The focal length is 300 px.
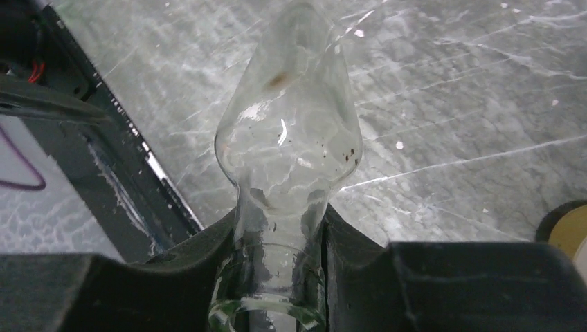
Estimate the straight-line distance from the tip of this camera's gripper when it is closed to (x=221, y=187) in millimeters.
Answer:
199

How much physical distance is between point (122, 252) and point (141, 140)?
141 millimetres

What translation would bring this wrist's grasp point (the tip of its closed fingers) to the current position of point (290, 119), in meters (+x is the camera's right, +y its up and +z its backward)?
(0.003, 0.036, 0.037)

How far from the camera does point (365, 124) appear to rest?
11.42 inches

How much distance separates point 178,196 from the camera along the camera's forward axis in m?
0.345

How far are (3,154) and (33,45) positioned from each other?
155mm

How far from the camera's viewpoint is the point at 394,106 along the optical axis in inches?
11.10

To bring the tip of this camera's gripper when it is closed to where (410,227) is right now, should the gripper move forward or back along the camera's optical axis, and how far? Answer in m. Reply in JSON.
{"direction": "forward", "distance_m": 0.142}

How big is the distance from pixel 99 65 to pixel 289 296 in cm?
38.3

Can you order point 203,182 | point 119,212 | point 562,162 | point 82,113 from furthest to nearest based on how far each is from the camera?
point 119,212 > point 203,182 > point 562,162 > point 82,113

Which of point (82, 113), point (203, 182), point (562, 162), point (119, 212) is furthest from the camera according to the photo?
point (119, 212)

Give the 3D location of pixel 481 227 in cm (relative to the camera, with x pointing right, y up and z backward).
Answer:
(17.0, -5.9, -27.7)

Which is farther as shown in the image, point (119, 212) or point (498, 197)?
point (119, 212)

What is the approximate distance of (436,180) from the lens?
281 mm

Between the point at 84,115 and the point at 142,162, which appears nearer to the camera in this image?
the point at 84,115

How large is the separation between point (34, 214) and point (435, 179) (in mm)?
491

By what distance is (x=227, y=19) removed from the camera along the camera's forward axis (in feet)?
1.012

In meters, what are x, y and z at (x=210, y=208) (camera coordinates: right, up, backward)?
(-0.099, -0.049, -0.337)

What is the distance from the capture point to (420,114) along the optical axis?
0.912 feet

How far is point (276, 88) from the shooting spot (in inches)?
4.59

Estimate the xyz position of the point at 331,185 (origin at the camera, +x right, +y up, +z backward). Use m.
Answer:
(0.013, -0.008, -0.117)

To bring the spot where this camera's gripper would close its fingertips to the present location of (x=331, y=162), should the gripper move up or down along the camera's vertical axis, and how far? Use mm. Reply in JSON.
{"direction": "up", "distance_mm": 19}

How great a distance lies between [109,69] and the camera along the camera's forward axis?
346 millimetres

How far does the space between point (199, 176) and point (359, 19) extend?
23.2 cm

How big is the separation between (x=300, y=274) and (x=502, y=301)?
0.068m

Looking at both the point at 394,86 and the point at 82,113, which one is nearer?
the point at 82,113

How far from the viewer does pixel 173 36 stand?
32.4 centimetres
